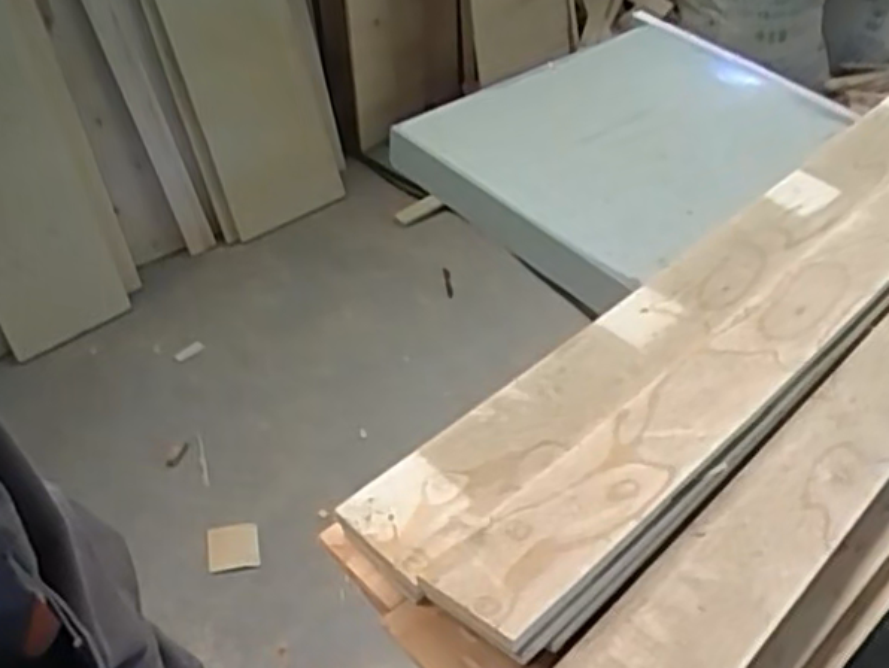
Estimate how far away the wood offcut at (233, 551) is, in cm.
161.6
